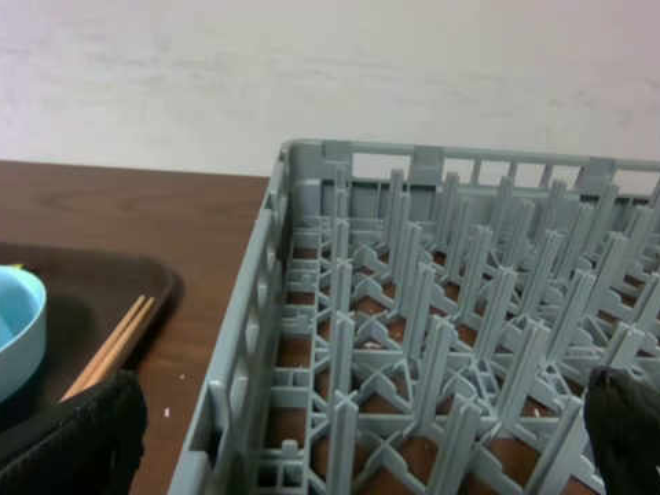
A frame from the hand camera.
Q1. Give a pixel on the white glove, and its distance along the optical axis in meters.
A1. I don't see the white glove anywhere in the frame.

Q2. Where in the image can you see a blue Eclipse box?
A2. I don't see a blue Eclipse box.

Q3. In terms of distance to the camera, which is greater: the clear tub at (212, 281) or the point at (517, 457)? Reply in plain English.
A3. The camera can't see the clear tub from here.

